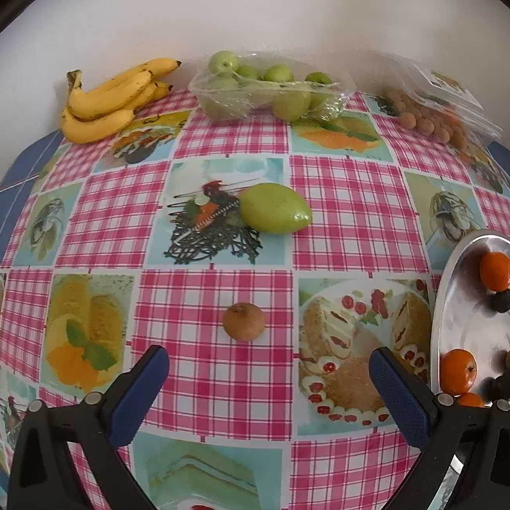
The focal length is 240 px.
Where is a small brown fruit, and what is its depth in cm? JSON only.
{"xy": [244, 322], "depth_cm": 14.6}
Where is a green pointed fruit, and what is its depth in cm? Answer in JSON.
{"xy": [275, 209], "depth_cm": 16.5}
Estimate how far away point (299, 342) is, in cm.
16.3
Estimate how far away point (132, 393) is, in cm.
7.0
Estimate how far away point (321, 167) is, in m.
0.218
